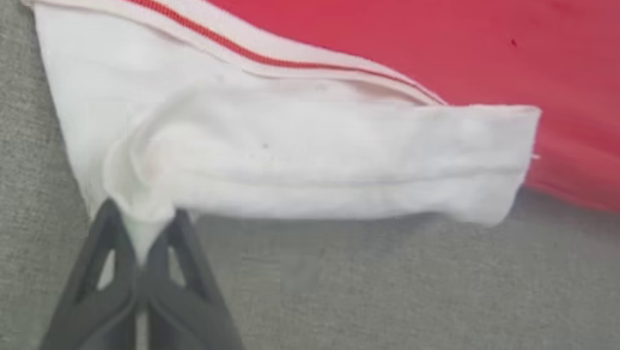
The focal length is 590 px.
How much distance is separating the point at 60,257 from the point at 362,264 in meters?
0.098

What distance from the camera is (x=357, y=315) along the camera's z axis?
0.636 ft

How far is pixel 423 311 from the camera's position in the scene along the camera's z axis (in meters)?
0.213

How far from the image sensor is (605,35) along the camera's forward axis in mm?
328

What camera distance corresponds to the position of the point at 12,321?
0.127m

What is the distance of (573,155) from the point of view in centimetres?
26.5

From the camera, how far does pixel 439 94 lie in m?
0.223

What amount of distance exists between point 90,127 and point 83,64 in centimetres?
1.8

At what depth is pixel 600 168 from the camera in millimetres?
275

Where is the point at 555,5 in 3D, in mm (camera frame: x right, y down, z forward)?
(111, -79, 302)

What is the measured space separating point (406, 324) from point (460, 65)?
10.0cm

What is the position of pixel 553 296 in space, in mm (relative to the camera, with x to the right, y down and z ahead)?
(95, 49, 262)

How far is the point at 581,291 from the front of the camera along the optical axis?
27.5 centimetres

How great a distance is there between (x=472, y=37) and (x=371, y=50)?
0.064 meters

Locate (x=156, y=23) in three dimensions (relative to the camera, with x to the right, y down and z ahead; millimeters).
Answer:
(-41, -42, 156)

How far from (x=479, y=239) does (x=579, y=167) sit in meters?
0.063

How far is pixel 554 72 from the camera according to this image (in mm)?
287
